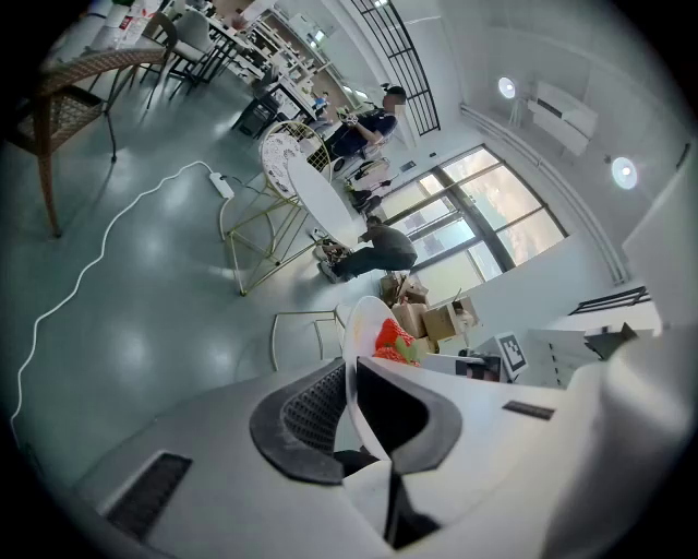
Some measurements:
> Please tell me the depth of the spot at (x=479, y=207) as seen from the camera. Measure in metres.
approx. 3.31 m
> I need to know if the spot at (x=345, y=256) is closer than 2.6 m to the camera. True or false?
true
> Compared with the spot at (x=381, y=164), is the spot at (x=466, y=209) closer to the camera? True or false?
true
> How long would a straight line from the spot at (x=278, y=318) to the spot at (x=381, y=164) be? Measure in metres.
approx. 4.96 m
